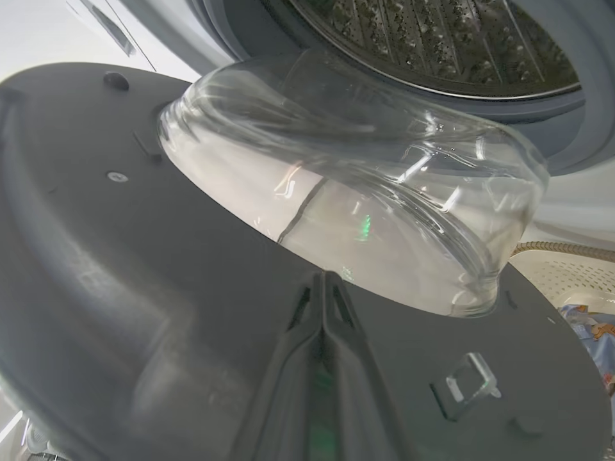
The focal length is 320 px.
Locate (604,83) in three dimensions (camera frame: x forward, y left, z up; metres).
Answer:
(0.136, -0.135, 0.067)

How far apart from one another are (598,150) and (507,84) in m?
0.15

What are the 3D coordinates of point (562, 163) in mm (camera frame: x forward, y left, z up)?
(245, -203, 53)

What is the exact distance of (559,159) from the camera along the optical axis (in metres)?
0.24

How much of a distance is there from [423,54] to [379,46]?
0.171ft

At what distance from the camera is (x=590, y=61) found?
0.13 m

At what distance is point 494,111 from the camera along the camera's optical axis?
0.32 m

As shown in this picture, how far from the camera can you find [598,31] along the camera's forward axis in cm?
11.0

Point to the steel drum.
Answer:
[447,45]

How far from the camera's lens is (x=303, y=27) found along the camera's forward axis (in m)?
0.34

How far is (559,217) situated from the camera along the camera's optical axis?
359 millimetres

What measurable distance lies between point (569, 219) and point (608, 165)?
6.41 inches

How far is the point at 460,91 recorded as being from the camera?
1.151 ft

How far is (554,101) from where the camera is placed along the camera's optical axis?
0.27m
